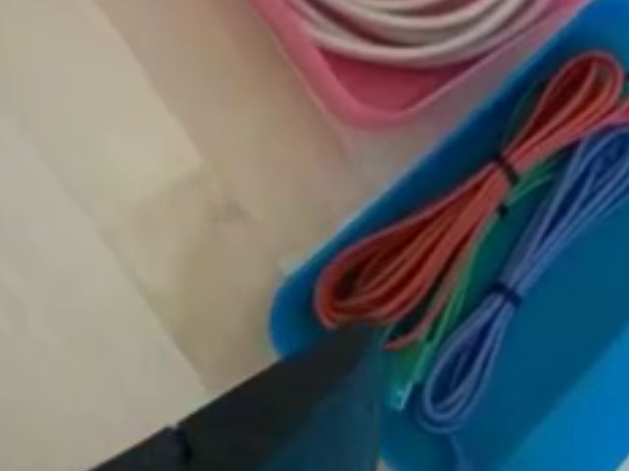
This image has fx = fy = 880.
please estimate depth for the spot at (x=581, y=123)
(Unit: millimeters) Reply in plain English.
The distance between the lens and the spot at (x=581, y=123) is 334 millimeters.

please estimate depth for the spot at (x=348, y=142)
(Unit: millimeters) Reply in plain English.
The distance between the lens and the spot at (x=348, y=142) is 367 millimeters.

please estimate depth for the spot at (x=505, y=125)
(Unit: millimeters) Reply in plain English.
The distance between the lens and the spot at (x=505, y=125) is 347 millimeters.

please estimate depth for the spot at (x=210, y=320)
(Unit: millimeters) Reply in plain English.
The distance between the lens and the spot at (x=210, y=320) is 356 millimeters.

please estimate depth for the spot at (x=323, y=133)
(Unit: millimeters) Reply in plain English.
The distance between the lens and the spot at (x=323, y=133) is 366 millimeters.

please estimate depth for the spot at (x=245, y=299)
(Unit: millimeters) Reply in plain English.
The distance between the lens and the spot at (x=245, y=299) is 358 millimeters.

